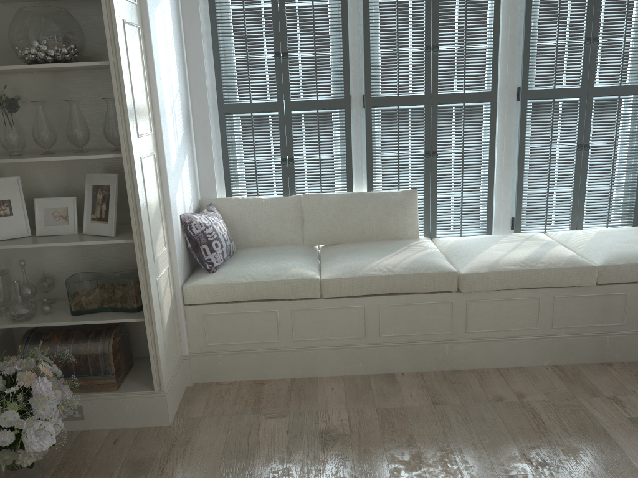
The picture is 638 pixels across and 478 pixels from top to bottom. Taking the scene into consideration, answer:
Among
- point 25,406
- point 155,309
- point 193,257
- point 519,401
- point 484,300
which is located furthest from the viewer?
point 193,257

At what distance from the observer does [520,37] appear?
3565 millimetres

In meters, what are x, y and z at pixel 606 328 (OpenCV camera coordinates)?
(1.68, 0.53, 3.23)

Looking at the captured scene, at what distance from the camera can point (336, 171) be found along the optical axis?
381cm

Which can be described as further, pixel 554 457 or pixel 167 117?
pixel 167 117

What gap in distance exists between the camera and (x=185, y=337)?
10.4ft

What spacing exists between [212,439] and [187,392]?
512 mm

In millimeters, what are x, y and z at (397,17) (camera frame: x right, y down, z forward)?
(490, -1389, 3466)

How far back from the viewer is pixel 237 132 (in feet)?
11.9

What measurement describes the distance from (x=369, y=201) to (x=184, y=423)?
1.78m

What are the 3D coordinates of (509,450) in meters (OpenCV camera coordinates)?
(0.87, 0.97, 2.53)

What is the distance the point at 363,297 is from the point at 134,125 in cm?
152

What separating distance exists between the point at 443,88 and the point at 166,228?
1966 millimetres

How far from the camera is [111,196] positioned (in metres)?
2.71

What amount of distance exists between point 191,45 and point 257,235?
50.4 inches

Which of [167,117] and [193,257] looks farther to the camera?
[193,257]

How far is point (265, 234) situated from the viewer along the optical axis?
3.65 metres

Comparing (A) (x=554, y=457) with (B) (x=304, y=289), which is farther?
(B) (x=304, y=289)

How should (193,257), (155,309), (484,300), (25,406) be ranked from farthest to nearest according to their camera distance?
(193,257) → (484,300) → (155,309) → (25,406)

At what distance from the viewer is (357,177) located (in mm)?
3776

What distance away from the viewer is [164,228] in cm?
292

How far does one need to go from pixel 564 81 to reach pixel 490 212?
984mm

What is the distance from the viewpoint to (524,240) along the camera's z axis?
3.52 metres
